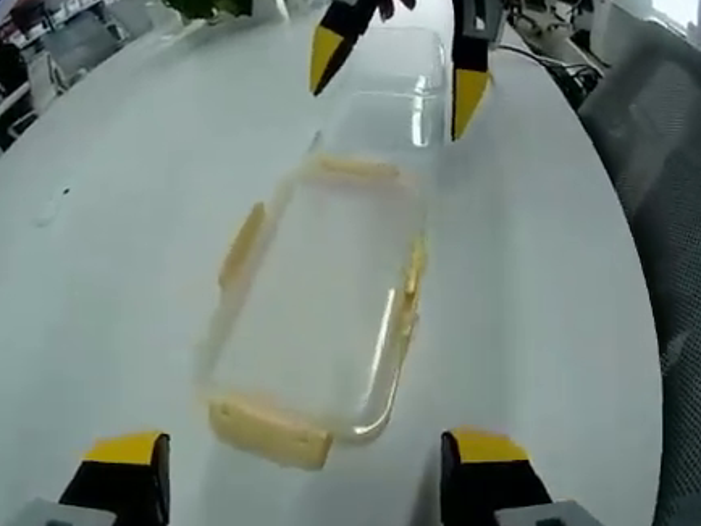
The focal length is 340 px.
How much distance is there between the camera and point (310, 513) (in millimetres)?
132

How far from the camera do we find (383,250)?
21.6cm

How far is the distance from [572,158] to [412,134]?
6.23 inches

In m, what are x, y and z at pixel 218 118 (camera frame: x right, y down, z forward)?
(-0.146, -0.166, 0.344)

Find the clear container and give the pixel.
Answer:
[396, 83]

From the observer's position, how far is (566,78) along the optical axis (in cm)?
56.9

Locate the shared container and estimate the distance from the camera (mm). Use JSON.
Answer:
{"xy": [315, 297], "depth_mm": 200}

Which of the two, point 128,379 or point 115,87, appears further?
point 115,87

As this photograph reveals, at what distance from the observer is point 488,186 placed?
0.246 meters

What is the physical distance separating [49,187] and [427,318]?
50.3 centimetres

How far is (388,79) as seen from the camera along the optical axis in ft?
1.180

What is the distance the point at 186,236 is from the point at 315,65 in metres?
0.157

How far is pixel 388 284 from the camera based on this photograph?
202 mm

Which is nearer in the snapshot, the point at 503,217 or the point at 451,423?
the point at 451,423

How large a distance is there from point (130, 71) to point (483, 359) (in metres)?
0.861

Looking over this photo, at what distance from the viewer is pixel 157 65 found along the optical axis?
0.549 meters

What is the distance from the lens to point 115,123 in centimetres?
40.1

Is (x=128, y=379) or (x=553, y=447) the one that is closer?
(x=553, y=447)

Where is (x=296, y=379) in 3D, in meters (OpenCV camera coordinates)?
(-0.028, 0.062, 0.172)
